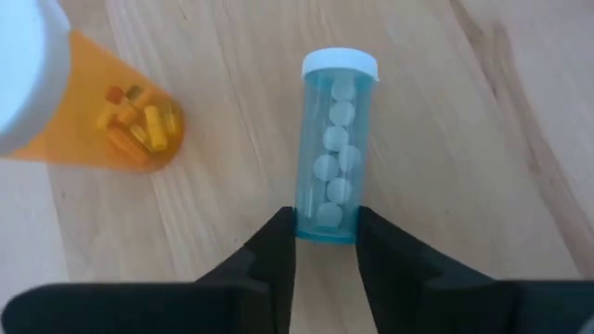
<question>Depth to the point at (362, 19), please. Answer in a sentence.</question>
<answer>Looking through the camera, the point at (362, 19) is about 0.123m away.</answer>
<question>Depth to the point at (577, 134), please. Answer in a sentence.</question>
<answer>Looking through the camera, the point at (577, 134) is about 0.105m away.</answer>
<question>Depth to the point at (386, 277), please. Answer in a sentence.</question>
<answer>Looking through the camera, the point at (386, 277) is about 0.076m away.</answer>
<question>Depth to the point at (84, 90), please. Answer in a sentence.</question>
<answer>Looking through the camera, the point at (84, 90) is about 0.076m away.</answer>
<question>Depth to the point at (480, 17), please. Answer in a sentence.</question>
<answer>Looking through the camera, the point at (480, 17) is about 0.116m away.</answer>
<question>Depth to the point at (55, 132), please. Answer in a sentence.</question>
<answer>Looking through the camera, the point at (55, 132) is about 0.073m away.</answer>
